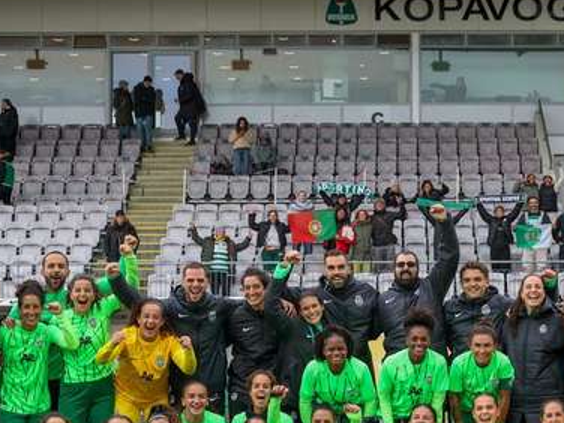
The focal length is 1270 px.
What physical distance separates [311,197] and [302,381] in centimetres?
1560

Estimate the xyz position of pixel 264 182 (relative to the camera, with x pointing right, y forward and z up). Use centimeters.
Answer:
(-34, 2570, 58)

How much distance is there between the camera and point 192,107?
95.2 ft

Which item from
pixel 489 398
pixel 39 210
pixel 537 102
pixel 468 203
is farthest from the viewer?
pixel 537 102

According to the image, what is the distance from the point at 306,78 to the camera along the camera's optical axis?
30.2 meters

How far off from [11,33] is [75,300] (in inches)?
914

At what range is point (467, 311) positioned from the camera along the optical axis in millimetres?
9305

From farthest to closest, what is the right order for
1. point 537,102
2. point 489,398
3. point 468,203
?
point 537,102 > point 468,203 > point 489,398

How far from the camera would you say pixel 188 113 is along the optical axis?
28.9 metres

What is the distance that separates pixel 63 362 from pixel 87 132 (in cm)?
2081

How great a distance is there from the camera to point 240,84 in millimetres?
30369

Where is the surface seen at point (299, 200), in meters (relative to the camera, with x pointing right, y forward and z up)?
(0.33, 23.86, 0.21)

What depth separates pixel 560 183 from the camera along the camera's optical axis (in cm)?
2656

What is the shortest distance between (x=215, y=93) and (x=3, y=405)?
22.2 m

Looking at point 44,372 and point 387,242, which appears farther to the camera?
point 387,242

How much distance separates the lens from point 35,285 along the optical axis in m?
8.63

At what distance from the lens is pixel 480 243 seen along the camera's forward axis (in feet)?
71.0

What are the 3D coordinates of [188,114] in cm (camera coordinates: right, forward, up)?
(-208, 2895, 216)

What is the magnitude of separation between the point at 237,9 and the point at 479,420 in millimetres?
23285

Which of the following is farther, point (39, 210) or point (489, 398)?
point (39, 210)

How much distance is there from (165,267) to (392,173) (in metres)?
6.98

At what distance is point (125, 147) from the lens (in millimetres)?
28595
